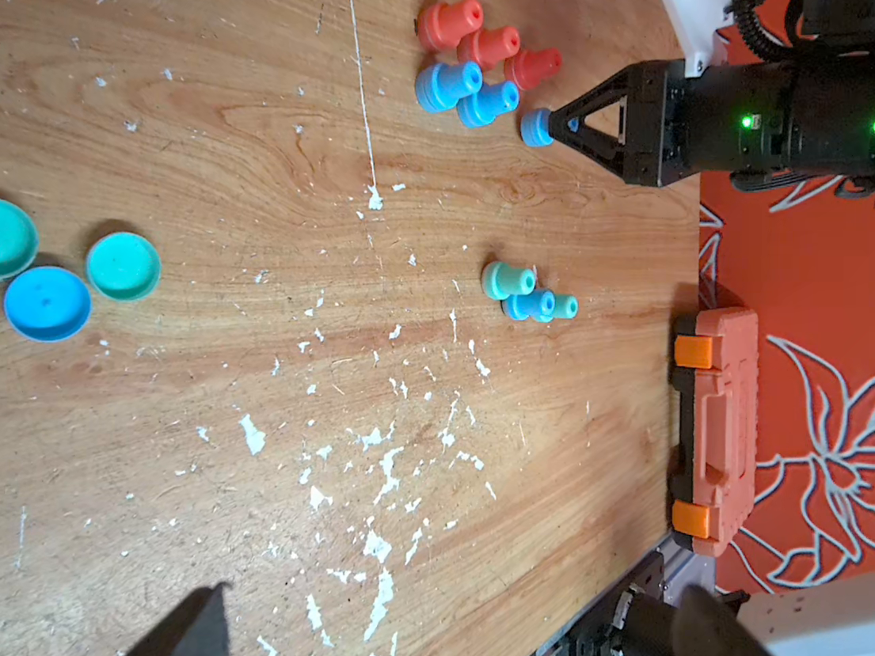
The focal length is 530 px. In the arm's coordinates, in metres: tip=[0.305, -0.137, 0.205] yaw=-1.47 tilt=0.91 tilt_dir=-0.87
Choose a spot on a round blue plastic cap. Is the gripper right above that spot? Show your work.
Round blue plastic cap: at (44, 294)
Spot straight below the gripper: (121, 439)
Error right in the image ~ -0.026 m
Error up in the image ~ 0.057 m
Image right, in the arm's axes = (cos(yaw), sin(yaw)) = (cos(-1.47), sin(-1.47)) = (0.101, -0.995)
Image up, in the arm's axes = (-sin(yaw), cos(yaw)) = (0.995, 0.101)
Move = error right * image right + error up * image up = -0.026 * (0.101, -0.995) + 0.057 * (0.995, 0.101) = (0.054, 0.032) m
Goal = tip + move = (0.305, -0.137) + (0.054, 0.032) = (0.359, -0.105) m
Distance to move = sqrt(0.054**2 + 0.032**2) = 0.063 m
Lined up (within 0.02 m)? 0.063 >= 0.02, so no
